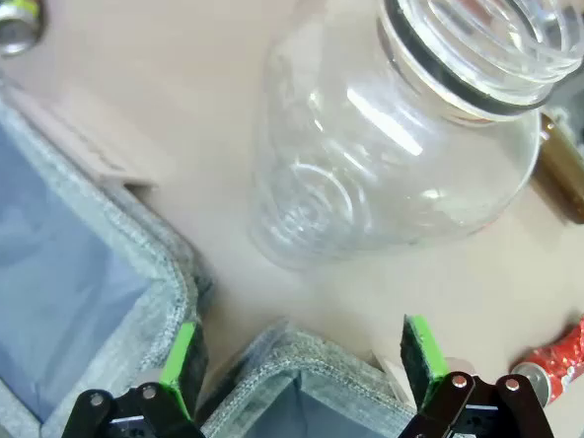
From the lens, the surface at 73,237 is about 22.8 cm away.
From the lens, the shiny red crushed can near 563,357 is about 24.5 cm away.
From the lens, the surface at 487,208 is about 28.9 cm away.
From the lens, the brown bottle near 569,180 is about 28.6 cm away.
From the lens, the surface at 559,434 is about 26.4 cm away.
From the lens, the surface at 302,162 is about 26.9 cm away.
